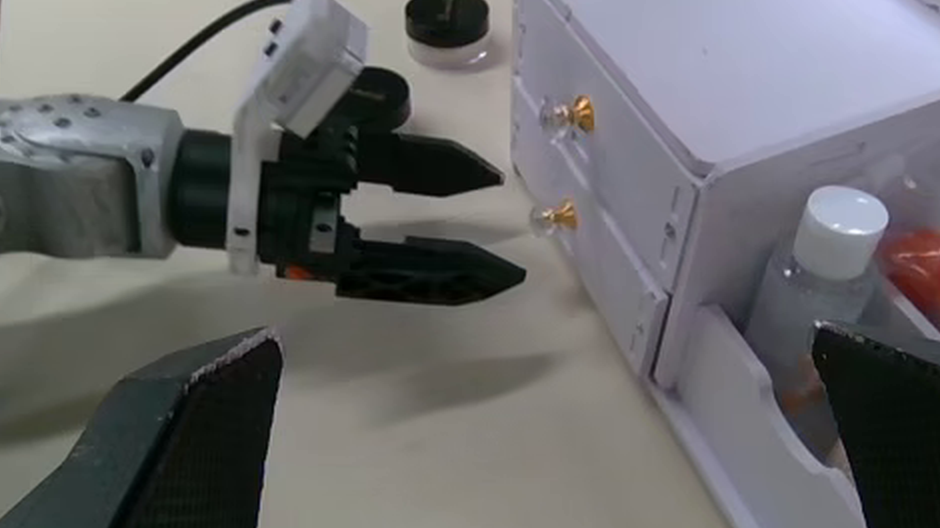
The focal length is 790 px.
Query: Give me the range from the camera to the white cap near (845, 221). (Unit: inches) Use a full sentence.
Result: The white cap near (845, 221) is at a depth of 9.0 in.
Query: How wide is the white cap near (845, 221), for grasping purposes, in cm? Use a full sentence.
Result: Edge to edge, the white cap near (845, 221) spans 2.1 cm.
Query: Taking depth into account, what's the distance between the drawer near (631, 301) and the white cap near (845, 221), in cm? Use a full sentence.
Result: The segment joining the drawer near (631, 301) and the white cap near (845, 221) has a length of 9.4 cm.
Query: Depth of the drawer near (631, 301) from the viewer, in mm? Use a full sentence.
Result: The camera sees the drawer near (631, 301) at a depth of 305 mm.
